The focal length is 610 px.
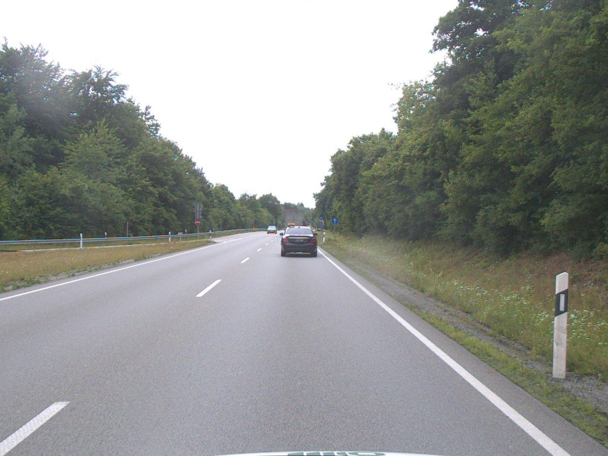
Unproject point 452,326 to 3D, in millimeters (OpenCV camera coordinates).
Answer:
(2296, 1461, 9521)

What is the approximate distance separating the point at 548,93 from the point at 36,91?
2701 inches

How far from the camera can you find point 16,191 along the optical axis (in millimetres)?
52820

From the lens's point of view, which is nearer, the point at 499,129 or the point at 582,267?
the point at 582,267

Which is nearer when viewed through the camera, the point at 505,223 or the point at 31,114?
the point at 505,223

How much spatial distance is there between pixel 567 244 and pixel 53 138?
224ft

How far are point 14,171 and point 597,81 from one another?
61.9 meters

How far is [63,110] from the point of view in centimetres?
7705

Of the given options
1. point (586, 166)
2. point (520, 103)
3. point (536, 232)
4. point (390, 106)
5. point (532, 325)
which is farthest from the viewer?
point (390, 106)

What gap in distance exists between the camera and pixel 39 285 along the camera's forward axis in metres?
15.6

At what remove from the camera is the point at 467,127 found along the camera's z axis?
73.6 feet

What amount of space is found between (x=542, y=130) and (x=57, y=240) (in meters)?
44.4

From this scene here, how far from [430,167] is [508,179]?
27.4 feet

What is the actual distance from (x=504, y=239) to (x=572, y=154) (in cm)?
590

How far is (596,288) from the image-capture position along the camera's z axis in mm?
13317

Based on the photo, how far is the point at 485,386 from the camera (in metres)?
5.97

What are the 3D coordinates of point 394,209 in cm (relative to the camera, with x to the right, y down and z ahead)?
(502, -97, 3399)

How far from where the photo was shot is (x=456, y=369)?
6.67 metres

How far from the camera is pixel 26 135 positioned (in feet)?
232

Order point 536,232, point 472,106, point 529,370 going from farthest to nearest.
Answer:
point 472,106 → point 536,232 → point 529,370

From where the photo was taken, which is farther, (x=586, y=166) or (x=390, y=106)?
(x=390, y=106)

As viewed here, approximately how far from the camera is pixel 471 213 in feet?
74.7

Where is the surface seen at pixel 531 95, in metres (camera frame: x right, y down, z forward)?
(6.85, -3.80, 18.45)
